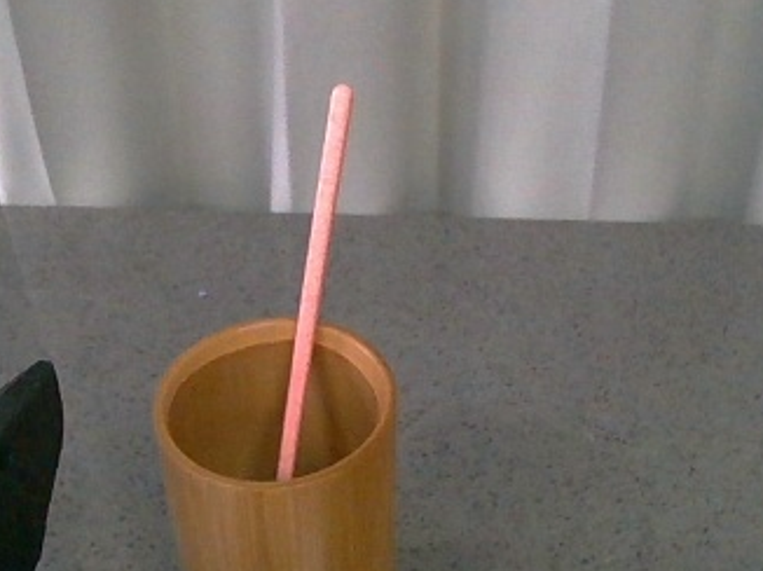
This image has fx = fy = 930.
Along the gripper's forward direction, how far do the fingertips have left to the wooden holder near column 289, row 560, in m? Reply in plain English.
The approach-axis offset between the TCP and the wooden holder is 0.121 m.
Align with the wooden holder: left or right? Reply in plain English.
From the hand's current position, the wooden holder is to the left.
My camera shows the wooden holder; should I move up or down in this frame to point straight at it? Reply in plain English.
To be aimed dead at the wooden holder, I should move in my camera view down.
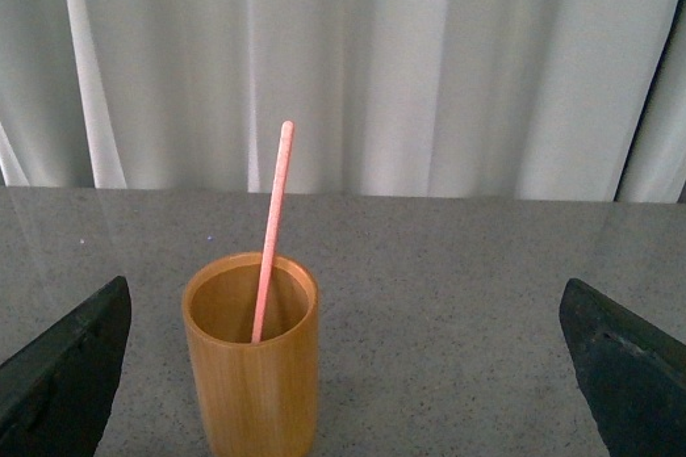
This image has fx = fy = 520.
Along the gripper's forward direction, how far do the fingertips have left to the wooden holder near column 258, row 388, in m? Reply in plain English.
The approach-axis offset between the TCP and the wooden holder is 0.120 m.
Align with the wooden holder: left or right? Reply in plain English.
From the hand's current position, the wooden holder is to the left.
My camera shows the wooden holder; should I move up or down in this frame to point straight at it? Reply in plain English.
To be aimed dead at the wooden holder, I should move in my camera view down.
